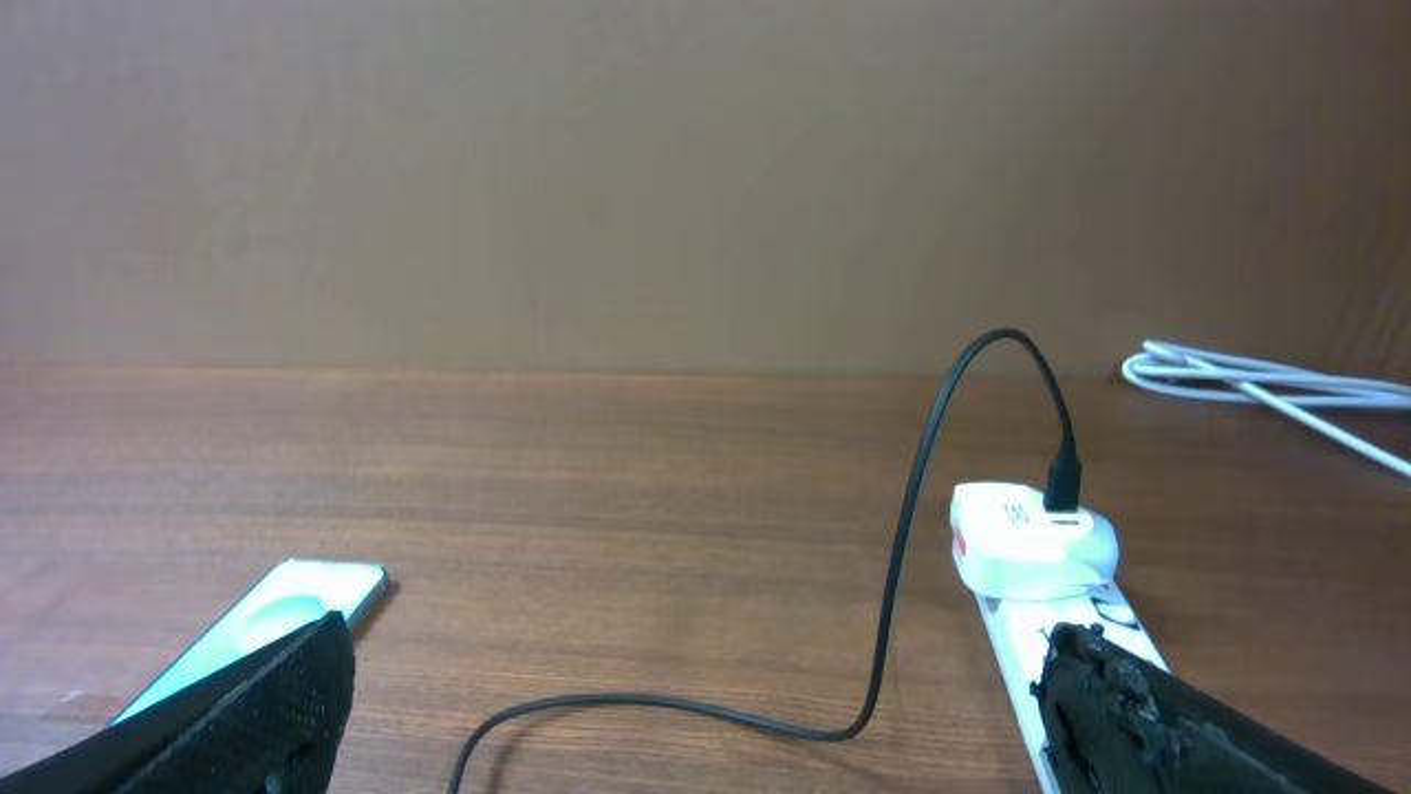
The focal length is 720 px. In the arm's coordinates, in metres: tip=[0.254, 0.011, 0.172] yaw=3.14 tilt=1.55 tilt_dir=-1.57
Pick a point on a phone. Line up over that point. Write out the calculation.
Phone: pixel (305, 587)
Where the gripper would land: below the image
Gap right in the image ~ -0.211 m
Gap up in the image ~ 0.225 m
Image right, in the arm's axes = (cos(yaw), sin(yaw)) = (cos(3.14), sin(3.14)) = (-1.000, 0.002)
Image up, in the arm's axes = (-sin(yaw), cos(yaw)) = (-0.002, -1.000)
Move = gap right * image right + gap up * image up = -0.211 * (-1.000, 0.002) + 0.225 * (-0.002, -1.000) = (0.211, -0.225) m
Target = tip + move = (0.254, 0.011) + (0.211, -0.225) = (0.465, -0.214) m
Length of the move = sqrt(0.211**2 + (-0.225)**2) = 0.308 m
Lined up to begin with (within 0.02 m)? 0.308 >= 0.02, so no
